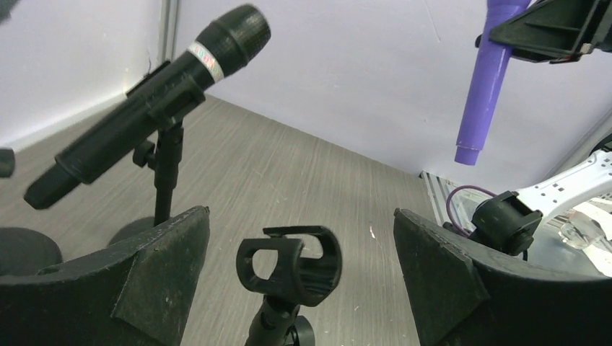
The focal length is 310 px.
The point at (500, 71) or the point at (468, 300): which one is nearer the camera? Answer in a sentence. Measured from the camera, the closer of the point at (500, 71) and the point at (468, 300) is the point at (468, 300).
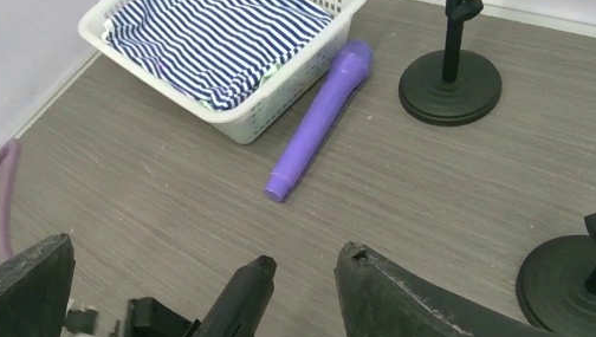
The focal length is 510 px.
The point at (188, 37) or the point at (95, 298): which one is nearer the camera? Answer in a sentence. Measured from the camera, the closer of the point at (188, 37) and the point at (95, 298) is the point at (95, 298).
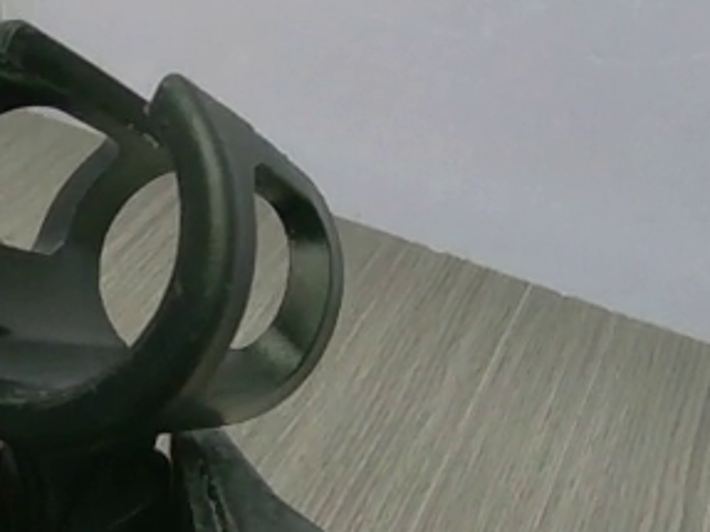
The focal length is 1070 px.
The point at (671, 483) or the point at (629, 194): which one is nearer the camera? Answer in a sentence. Measured from the camera, the closer of the point at (671, 483) and the point at (629, 194) is the point at (671, 483).
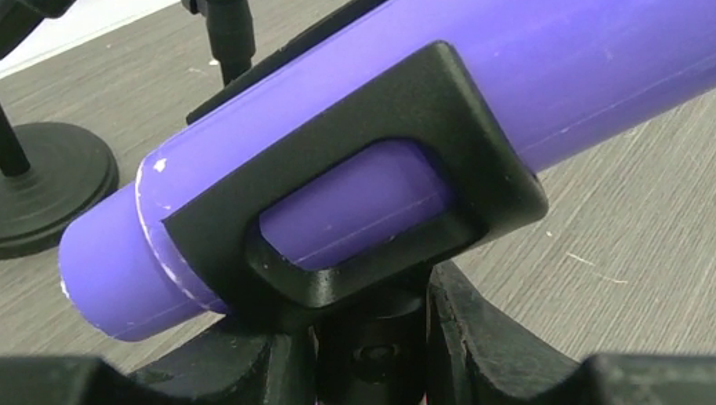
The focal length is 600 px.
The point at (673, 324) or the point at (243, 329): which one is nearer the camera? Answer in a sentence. Measured from the camera, the closer of the point at (673, 324) and the point at (243, 329) is the point at (243, 329).
